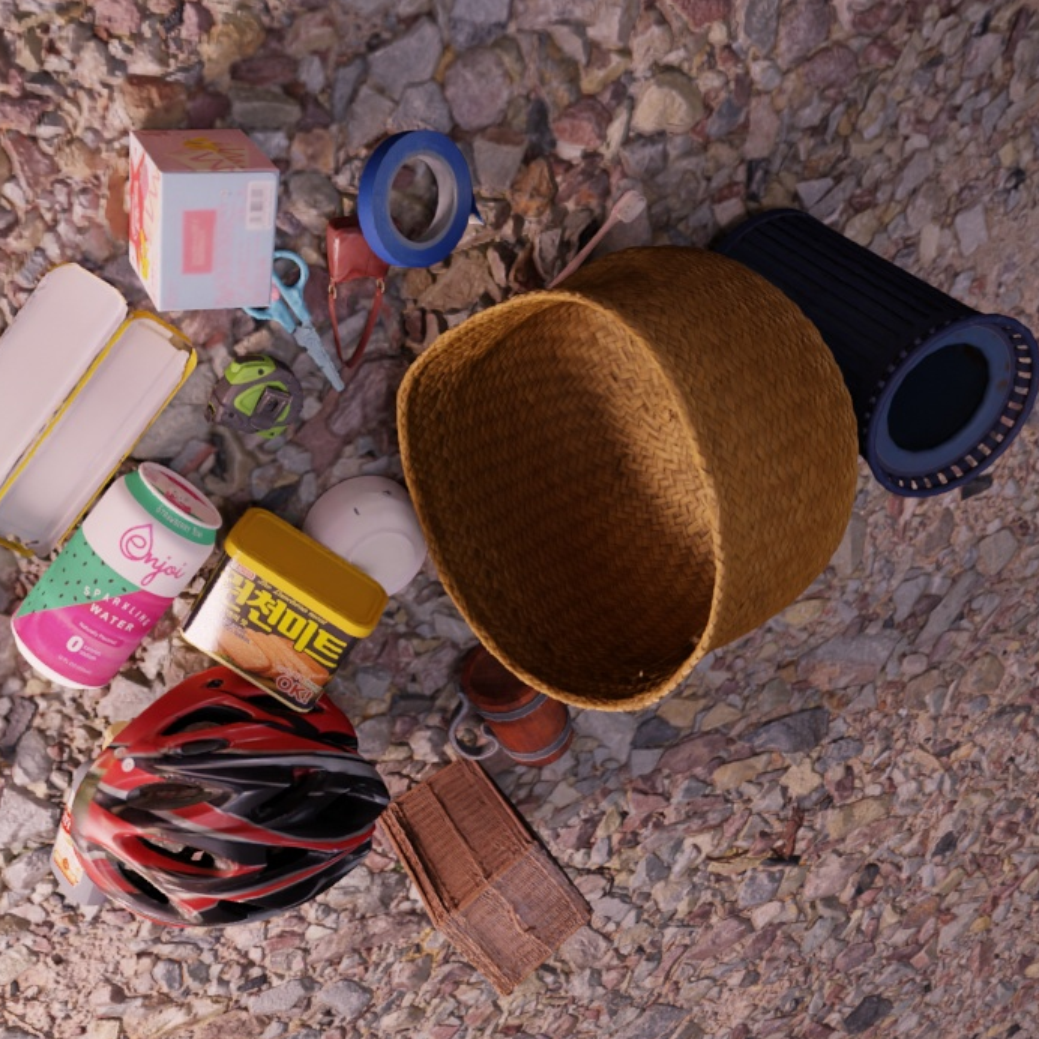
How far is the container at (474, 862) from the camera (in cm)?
126.6
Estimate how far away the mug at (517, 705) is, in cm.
126.2
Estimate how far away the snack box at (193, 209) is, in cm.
90.0
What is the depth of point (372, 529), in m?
1.09
